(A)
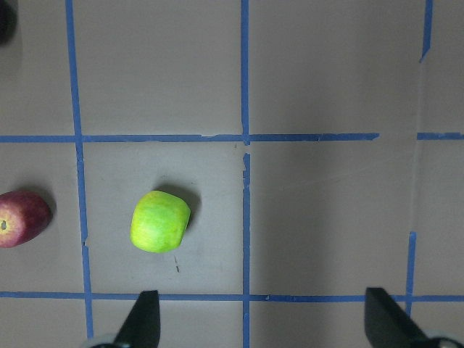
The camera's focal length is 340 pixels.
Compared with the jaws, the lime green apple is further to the left in the image.
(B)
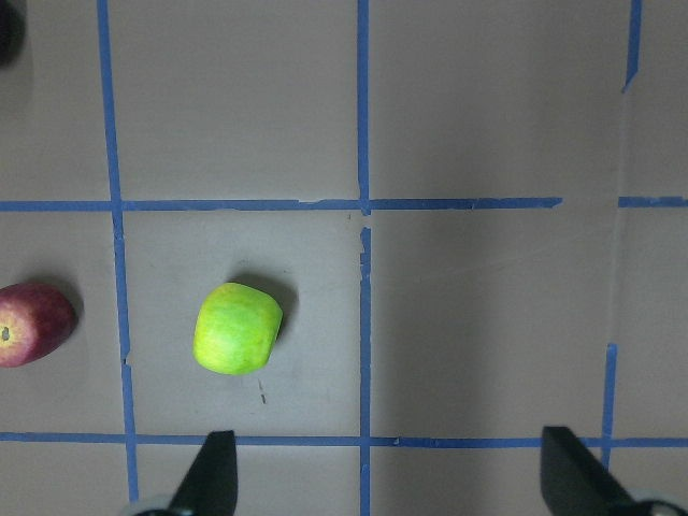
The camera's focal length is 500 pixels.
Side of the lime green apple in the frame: left.
